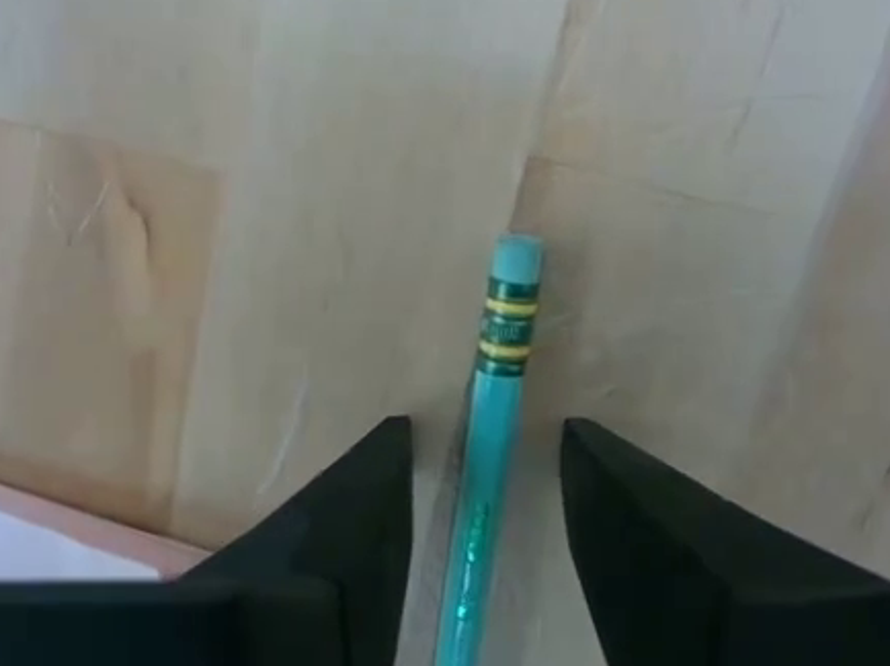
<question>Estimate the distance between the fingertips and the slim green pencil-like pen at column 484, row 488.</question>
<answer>The slim green pencil-like pen at column 484, row 488 is 8 millimetres away.</answer>
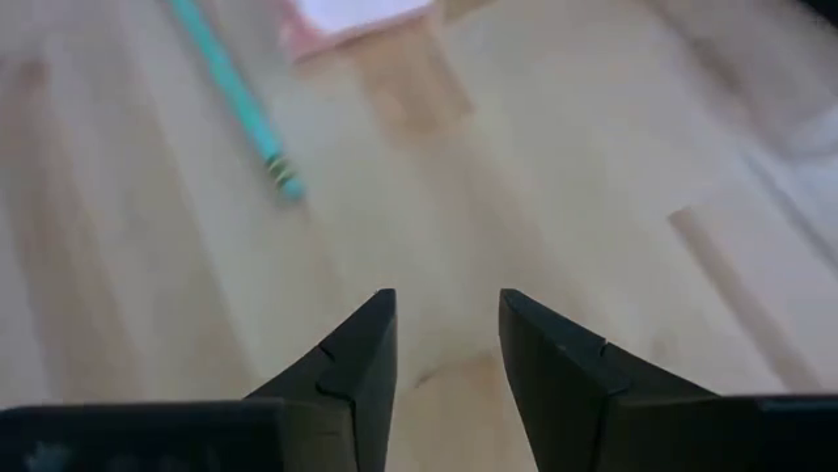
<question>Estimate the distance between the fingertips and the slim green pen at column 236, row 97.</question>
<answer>The slim green pen at column 236, row 97 is 153 millimetres away.</answer>
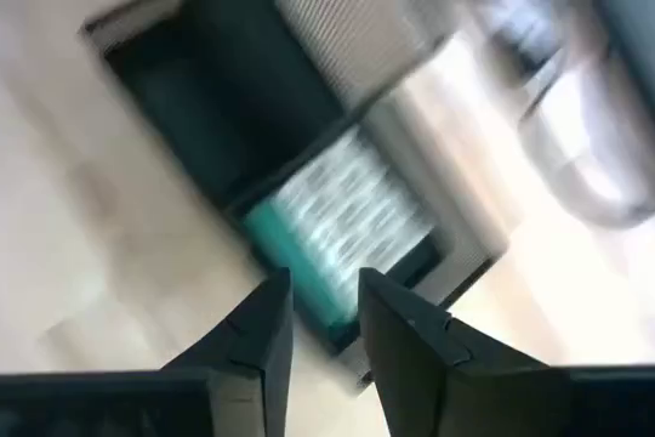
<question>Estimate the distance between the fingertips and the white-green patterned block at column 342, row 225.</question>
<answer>The white-green patterned block at column 342, row 225 is 116 millimetres away.</answer>
